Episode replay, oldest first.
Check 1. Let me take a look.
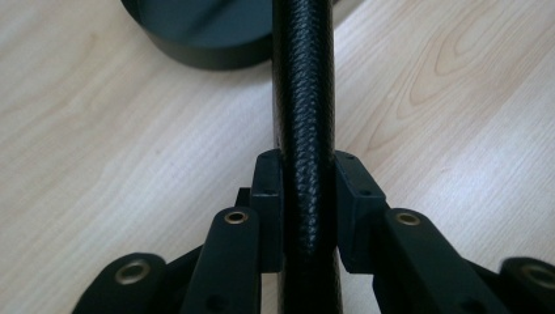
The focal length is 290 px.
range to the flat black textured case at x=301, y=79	0.099 m.
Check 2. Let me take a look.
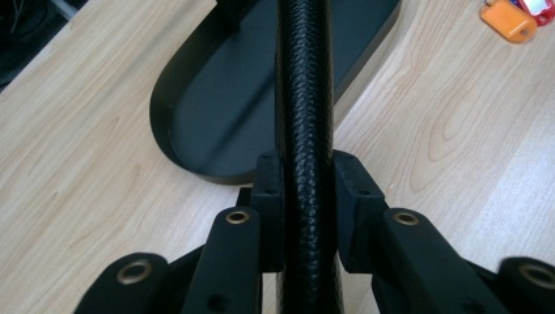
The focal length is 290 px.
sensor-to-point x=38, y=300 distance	0.254 m.
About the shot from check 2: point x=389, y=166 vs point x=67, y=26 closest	Point x=389, y=166.
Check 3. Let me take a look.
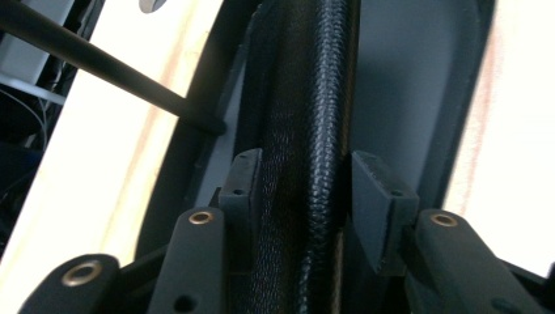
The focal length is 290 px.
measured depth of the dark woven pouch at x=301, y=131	0.102 m.
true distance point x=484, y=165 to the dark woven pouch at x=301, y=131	0.096 m.
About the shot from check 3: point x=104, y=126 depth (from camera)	0.272 m.
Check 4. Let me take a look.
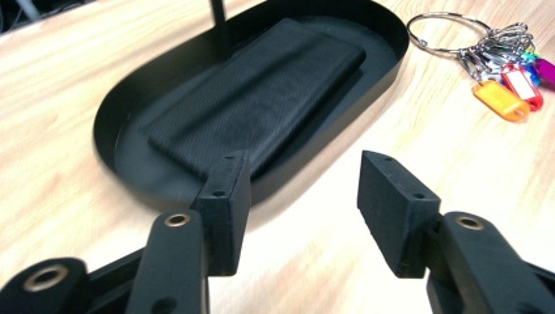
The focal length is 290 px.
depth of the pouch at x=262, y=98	0.220 m.
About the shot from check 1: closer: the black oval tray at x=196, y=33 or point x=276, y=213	Point x=276, y=213.
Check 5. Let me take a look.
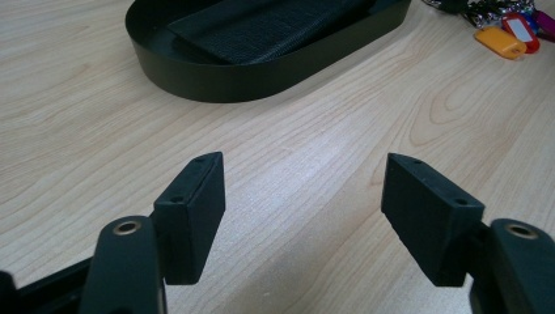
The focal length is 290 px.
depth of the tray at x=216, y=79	0.186 m.
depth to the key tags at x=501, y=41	0.260 m.
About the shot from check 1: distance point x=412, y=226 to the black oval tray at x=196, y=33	0.214 m.
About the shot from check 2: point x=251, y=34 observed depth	0.301 m.
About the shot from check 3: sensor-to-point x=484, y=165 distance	0.134 m.
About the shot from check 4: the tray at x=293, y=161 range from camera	0.186 m.
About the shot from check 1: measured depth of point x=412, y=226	0.068 m.
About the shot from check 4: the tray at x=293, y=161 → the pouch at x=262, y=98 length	0.063 m.
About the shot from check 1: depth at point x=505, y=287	0.058 m.
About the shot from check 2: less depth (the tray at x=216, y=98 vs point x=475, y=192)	Point x=475, y=192.
